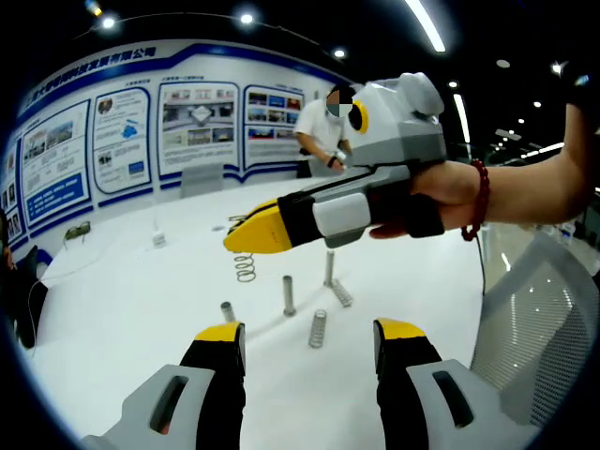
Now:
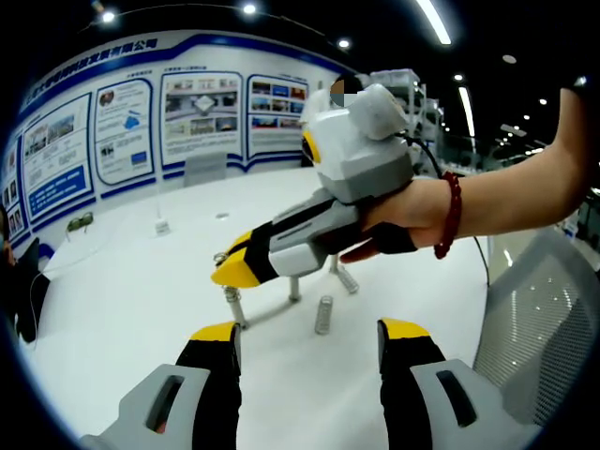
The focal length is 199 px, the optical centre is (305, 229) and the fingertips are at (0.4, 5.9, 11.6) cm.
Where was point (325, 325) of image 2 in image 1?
[319, 338]
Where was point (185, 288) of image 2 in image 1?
[181, 299]
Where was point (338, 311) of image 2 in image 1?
[333, 325]
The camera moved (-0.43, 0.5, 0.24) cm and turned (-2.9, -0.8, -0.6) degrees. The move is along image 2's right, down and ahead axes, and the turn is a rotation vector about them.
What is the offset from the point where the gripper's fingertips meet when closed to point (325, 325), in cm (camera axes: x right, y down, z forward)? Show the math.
Same point in image 1: (319, 338)
Lens distortion: too large to triangulate
Estimated depth ≈ 19.8 cm
Right of the camera ≈ 2.2 cm
Down from the camera ≈ 10.4 cm
From the fingertips = (right, down, depth) - fingertips = (2.2, 10.4, 19.8) - (0.4, 5.9, 11.6) = (1.8, 4.5, 8.2) cm
If I closed now, would that point be between the fingertips? no
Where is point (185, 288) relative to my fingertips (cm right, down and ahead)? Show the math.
Same point in image 1: (181, 299)
Lens distortion: too large to triangulate
Estimated depth ≈ 24.9 cm
Right of the camera ≈ -17.9 cm
Down from the camera ≈ 8.8 cm
From the fingertips = (right, down, depth) - fingertips = (-17.9, 8.8, 24.9) - (0.4, 5.9, 11.6) = (-18.3, 2.9, 13.3) cm
If I closed now, would that point be between the fingertips? no
